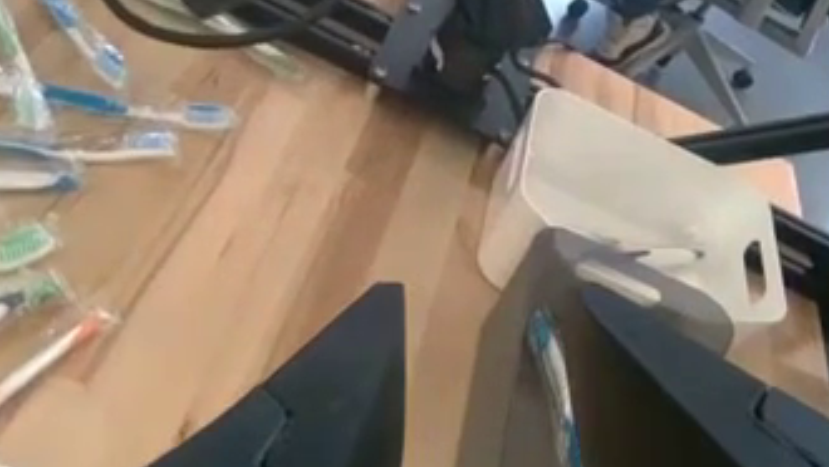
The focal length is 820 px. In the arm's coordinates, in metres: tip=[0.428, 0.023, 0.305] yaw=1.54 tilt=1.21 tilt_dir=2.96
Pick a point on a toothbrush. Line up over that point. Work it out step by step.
Toothbrush: at (26, 244)
Spot straight below the gripper: below the image
Error right in the image ≈ -0.123 m
Error up in the image ≈ 0.220 m
Image right, in the arm's axes = (cos(yaw), sin(yaw)) = (cos(1.54), sin(1.54)) = (0.031, 1.000)
Image up, in the arm's axes = (-sin(yaw), cos(yaw)) = (-1.000, 0.031)
Move = error right × image right + error up × image up = -0.123 × (0.031, 1.000) + 0.220 × (-1.000, 0.031) = (-0.224, -0.116) m
New position = tip + move = (0.428, 0.023) + (-0.224, -0.116) = (0.204, -0.093) m
Length of the move = √((-0.224)² + (-0.116)²) = 0.252 m
Already lined up (within 0.02 m)? 0.252 ≥ 0.02, so no
